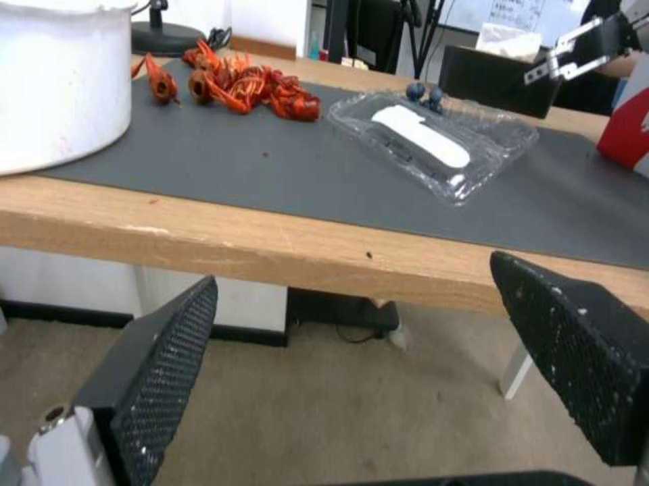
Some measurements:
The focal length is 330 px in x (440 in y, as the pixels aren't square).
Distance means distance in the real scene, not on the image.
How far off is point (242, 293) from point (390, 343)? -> 58.0cm
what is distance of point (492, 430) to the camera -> 107.8cm
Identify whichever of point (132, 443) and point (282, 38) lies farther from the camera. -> point (282, 38)
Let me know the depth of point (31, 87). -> 21.6cm
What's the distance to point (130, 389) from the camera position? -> 7.0cm
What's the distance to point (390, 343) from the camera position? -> 126.9cm
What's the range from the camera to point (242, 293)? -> 111.5cm
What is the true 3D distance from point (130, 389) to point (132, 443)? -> 0.9cm
